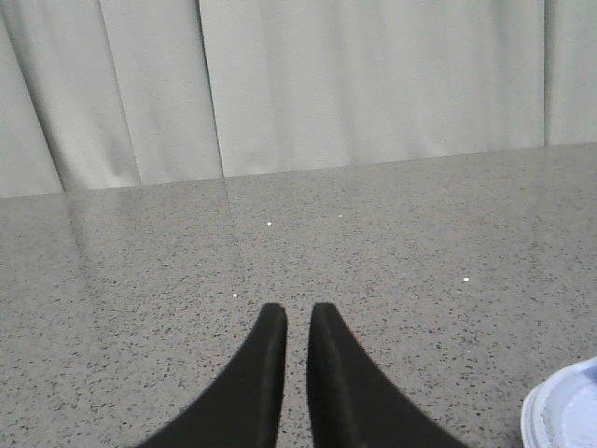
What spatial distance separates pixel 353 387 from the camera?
0.08 metres

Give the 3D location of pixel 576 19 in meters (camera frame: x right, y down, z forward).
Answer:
(0.332, -0.223, 0.557)

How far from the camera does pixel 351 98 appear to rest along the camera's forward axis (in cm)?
59.6

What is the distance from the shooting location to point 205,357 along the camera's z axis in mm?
275

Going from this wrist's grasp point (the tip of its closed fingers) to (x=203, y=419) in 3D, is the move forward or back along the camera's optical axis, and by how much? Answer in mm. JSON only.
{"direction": "back", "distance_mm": 50}

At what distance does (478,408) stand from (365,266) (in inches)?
6.03

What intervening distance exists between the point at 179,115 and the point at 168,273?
29.8cm

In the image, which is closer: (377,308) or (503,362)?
(503,362)

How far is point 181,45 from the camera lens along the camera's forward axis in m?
0.59

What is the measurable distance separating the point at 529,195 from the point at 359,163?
0.23 meters

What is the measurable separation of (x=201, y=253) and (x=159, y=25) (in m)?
0.33

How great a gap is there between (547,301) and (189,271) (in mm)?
263

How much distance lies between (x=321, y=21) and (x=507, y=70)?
0.24m

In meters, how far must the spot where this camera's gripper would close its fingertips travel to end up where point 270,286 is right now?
0.23

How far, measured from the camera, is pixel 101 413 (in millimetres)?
241

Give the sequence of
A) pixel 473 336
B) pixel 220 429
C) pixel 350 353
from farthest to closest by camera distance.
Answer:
pixel 473 336 → pixel 350 353 → pixel 220 429

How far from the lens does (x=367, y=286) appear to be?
0.33 meters

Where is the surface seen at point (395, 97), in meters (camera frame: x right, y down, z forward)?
(0.122, -0.137, 0.586)

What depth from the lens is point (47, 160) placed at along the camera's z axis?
0.60 m

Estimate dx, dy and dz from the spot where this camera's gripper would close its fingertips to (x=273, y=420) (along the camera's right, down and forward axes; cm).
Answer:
(-0.3, -0.1, -4.8)

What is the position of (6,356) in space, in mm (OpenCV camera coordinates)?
(-189, 97, 300)

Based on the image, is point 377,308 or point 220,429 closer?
point 220,429

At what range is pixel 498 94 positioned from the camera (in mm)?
586

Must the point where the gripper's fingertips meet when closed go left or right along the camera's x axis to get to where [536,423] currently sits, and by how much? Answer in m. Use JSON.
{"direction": "right", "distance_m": 0.086}

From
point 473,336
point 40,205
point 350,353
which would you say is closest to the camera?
point 350,353

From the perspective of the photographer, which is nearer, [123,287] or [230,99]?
[123,287]

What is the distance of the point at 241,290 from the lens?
1.129ft
